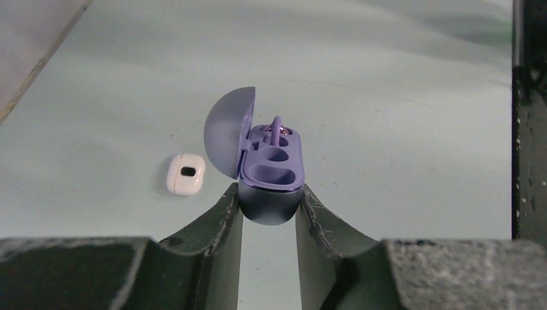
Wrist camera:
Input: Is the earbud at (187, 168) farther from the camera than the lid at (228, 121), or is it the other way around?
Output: My answer is the earbud.
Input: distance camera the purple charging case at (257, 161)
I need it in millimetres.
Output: The purple charging case at (257, 161) sits about 118 mm away.
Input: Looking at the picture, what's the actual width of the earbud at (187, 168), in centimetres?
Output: Just about 4.4 cm.
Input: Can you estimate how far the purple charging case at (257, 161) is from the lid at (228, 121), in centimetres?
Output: The distance is about 2.0 cm.
